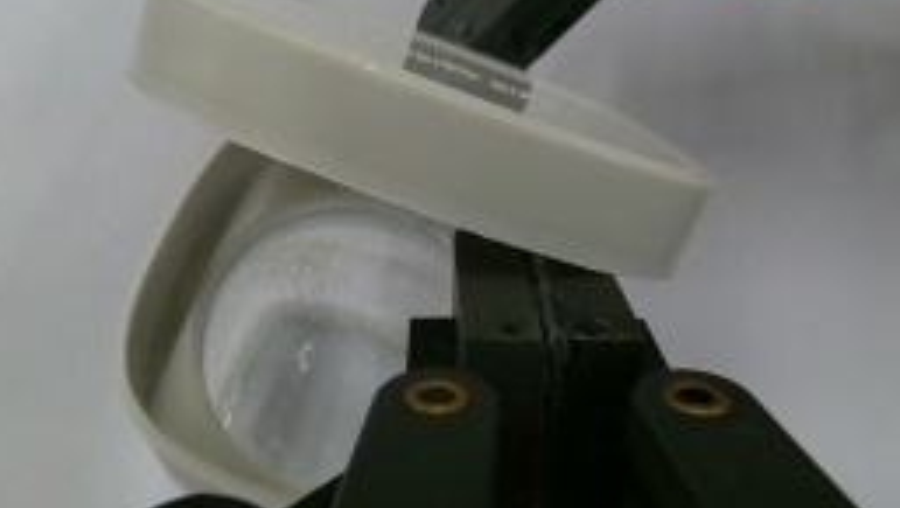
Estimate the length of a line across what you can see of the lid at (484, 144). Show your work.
Real size ≈ 7.1 cm
Edges: (144, 8), (691, 227)
Apparent size = √((691 − 144)² + (227 − 8)²) = 589 px
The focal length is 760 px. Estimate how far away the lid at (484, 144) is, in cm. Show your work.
Distance from the camera = focal length × real size / apparent size = 760 × 7.1 / 589 = 9.2 cm
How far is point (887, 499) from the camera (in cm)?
24.6
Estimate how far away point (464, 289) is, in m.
0.096
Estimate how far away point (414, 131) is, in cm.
8.7
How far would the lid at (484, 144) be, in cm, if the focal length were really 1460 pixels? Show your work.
Distance from the camera = focal length × real size / apparent size = 1460 × 7.1 / 589 = 17.6 cm
